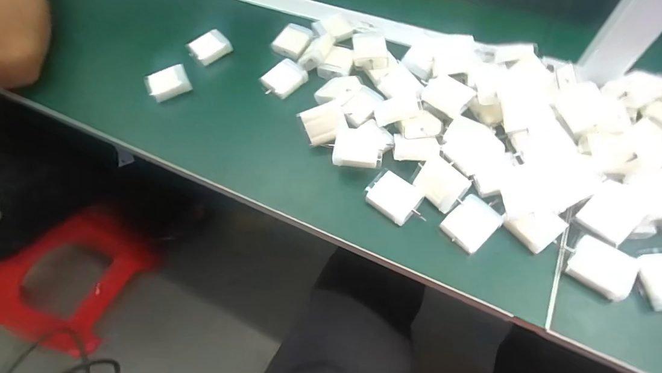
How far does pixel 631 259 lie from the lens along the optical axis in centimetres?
31.9

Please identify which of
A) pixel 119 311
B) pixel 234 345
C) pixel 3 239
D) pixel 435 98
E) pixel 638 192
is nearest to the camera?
pixel 638 192

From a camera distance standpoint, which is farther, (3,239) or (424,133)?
(3,239)

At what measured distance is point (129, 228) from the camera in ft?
3.35

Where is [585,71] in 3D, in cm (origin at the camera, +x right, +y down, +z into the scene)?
(30.0, -13.6, 41.9)

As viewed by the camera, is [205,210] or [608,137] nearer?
[608,137]

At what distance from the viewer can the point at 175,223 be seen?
3.727ft

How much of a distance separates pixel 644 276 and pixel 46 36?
76.6 centimetres

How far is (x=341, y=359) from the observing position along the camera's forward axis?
45.1 cm

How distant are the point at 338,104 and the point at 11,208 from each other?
68.1 centimetres

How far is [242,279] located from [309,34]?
1059mm

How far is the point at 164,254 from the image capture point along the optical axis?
112.7 centimetres

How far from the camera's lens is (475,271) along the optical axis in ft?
1.13

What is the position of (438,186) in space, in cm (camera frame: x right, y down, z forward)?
(10.9, 0.0, 36.2)

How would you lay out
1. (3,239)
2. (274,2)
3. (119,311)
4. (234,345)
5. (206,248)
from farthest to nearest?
(234,345)
(206,248)
(119,311)
(3,239)
(274,2)

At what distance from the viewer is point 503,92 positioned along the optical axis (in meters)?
0.41

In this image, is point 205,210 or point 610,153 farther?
point 205,210

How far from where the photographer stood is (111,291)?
1007mm

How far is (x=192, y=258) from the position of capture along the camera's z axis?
1200 mm

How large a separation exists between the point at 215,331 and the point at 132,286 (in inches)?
14.99

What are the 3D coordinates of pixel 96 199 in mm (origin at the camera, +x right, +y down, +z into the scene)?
(-595, 33, 903)

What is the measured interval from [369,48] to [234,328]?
121.2cm

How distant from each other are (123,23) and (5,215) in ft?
1.44
